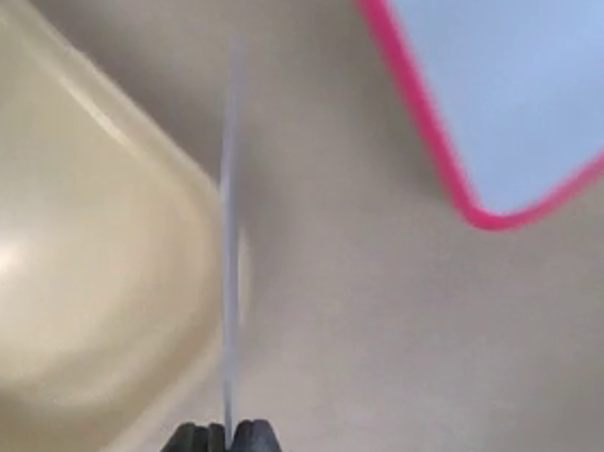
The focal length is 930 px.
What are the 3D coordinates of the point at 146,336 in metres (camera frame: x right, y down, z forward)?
(-0.048, 0.034, 0.286)

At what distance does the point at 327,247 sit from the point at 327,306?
0.73 inches

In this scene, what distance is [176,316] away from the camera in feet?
0.942

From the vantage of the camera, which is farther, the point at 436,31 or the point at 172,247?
the point at 172,247

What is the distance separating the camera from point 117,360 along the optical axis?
285mm

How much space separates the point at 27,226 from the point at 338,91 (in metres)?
0.103

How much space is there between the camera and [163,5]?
0.910ft

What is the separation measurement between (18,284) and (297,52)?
0.359 feet

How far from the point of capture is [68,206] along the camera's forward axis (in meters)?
0.278

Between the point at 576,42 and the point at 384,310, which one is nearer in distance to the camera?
the point at 576,42

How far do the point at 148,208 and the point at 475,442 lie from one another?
13.2cm

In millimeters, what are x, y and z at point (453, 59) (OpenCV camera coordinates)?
(39, -42, 243)

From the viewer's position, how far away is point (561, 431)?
1.022 feet

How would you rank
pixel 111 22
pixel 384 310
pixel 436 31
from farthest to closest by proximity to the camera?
pixel 384 310
pixel 111 22
pixel 436 31

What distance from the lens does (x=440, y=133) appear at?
24.8 centimetres

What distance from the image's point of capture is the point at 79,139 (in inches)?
10.89

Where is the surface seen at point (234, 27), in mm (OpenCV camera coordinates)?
(-20, -59, 281)

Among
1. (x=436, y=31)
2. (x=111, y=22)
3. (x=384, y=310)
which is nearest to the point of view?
(x=436, y=31)

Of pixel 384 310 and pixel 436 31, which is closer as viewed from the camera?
pixel 436 31

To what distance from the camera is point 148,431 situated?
0.288m

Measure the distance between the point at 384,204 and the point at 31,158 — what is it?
0.355ft

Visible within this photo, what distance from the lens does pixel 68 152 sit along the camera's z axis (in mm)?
277

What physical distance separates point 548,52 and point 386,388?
0.384 ft
